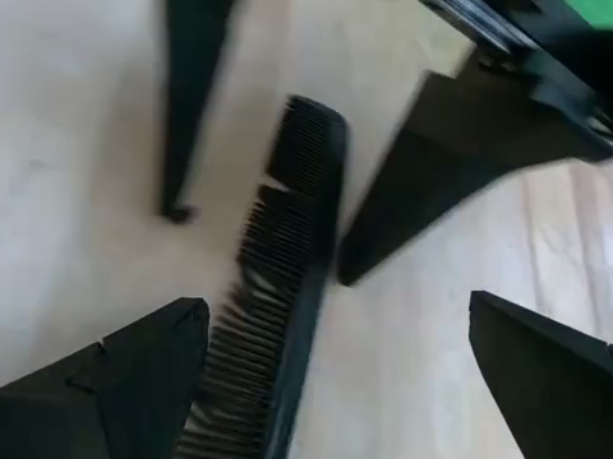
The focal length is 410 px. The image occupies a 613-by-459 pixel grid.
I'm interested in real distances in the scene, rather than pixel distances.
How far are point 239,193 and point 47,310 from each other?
0.056 meters

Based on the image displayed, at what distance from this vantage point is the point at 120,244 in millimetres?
99

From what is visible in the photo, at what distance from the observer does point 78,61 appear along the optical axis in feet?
0.338

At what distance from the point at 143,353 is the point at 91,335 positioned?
2.9 cm

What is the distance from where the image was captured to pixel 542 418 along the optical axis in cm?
7.9

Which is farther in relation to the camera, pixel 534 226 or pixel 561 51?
pixel 534 226

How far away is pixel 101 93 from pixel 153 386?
2.93 inches

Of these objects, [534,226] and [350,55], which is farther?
[534,226]

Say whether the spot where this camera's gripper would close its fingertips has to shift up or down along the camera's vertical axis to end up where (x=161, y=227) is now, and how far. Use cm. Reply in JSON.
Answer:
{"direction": "up", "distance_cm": 2.1}

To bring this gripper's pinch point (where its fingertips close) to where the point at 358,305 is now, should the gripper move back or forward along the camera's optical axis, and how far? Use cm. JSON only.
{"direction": "forward", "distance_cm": 2.5}

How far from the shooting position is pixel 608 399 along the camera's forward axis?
0.064 meters

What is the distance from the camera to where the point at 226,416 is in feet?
0.333

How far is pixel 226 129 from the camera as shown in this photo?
123 mm

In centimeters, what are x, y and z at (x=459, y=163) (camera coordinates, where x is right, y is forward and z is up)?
(4.0, 10.9, 1.7)

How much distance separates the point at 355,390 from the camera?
4.97 inches

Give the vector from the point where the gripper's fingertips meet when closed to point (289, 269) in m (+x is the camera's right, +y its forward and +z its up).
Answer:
(-0.013, 0.013, 0.008)

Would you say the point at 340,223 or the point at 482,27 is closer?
the point at 482,27

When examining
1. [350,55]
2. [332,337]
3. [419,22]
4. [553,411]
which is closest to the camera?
[553,411]

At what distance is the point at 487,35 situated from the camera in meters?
0.109

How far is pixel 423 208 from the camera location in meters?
0.113

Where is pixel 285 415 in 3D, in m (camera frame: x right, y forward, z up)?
(-0.006, 0.110, -0.050)

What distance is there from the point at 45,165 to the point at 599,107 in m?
0.138

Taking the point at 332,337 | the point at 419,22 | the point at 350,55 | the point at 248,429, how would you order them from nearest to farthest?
the point at 248,429 < the point at 332,337 < the point at 350,55 < the point at 419,22

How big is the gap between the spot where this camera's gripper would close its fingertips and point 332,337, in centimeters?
2.0

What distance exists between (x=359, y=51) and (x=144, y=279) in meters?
0.119

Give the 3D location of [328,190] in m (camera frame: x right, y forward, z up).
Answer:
(0.007, 0.137, 0.013)

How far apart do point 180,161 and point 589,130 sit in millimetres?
102
